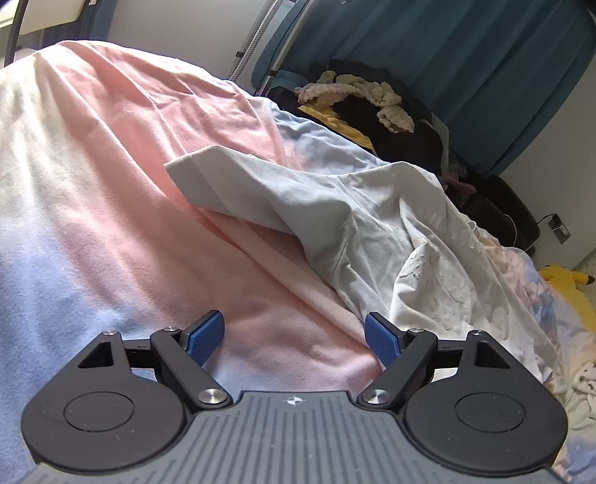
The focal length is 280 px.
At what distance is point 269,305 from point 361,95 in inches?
45.30

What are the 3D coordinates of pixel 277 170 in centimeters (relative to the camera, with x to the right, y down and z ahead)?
(-1.3, -6.2, 21.3)

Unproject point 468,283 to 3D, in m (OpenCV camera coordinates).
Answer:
(0.247, 0.048, 0.341)

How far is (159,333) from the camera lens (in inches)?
3.61

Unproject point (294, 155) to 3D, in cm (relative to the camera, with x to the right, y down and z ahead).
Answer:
(0.1, -11.2, 31.7)

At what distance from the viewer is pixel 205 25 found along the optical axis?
0.99 meters

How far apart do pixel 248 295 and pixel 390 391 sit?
12.5 centimetres

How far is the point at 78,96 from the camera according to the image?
17.2cm

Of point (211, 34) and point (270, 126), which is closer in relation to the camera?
point (270, 126)

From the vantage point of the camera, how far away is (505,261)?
0.51 meters

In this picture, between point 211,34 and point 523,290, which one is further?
point 211,34

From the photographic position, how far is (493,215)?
95.9 cm

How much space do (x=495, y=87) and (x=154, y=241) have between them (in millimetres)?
1851

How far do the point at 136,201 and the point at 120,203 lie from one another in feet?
0.04

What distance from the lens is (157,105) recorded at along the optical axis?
23.6cm

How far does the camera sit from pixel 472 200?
1011 millimetres

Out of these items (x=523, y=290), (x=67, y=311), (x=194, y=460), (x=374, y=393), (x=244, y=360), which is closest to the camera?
(x=194, y=460)

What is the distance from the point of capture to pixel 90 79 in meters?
0.20

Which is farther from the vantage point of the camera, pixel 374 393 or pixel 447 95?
pixel 447 95

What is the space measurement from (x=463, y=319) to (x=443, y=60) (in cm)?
146.4

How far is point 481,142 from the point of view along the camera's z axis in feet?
4.63

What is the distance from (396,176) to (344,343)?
0.867 ft

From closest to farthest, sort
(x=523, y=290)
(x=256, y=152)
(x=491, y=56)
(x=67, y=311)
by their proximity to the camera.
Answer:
(x=67, y=311)
(x=256, y=152)
(x=523, y=290)
(x=491, y=56)
